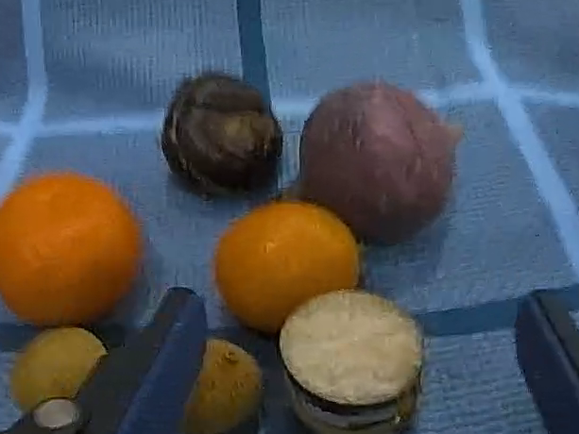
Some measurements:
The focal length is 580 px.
Query: Between the claim that the purple fruit seen at (375, 151) is further left than the small yellow fruit seen at (59, 360) and the claim that the small yellow fruit seen at (59, 360) is further left than the purple fruit seen at (375, 151), which is correct, the second claim or the first claim?
(A) the first claim (B) the second claim
Result: (B)
Query: If the dark fruit seen at (222, 139) is struck on the side facing toward the purple fruit seen at (375, 151), which way does it get knocked from the camera's view, left or right?
(A) right (B) left
Result: (B)
Query: Which side of the frame, left or right, would you cut away to lose the small yellow fruit seen at (59, 360) while keeping the dark fruit seen at (222, 139)?
(A) right (B) left
Result: (B)
